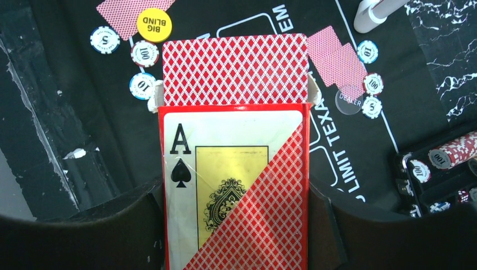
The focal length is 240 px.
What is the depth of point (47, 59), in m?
0.34
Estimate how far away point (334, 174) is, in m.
0.41
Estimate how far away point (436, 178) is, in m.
0.42
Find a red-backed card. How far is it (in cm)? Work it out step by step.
Pixel: (232, 70)
Edges: (163, 72), (307, 68)
Size in the image = √((307 - 163)² + (72 - 68)²) = 144 px
Physical size ≈ 6.2 cm
Distance from the camera = focal length × physical size / size in the image = 240 × 6.2 / 144 = 10.3 cm
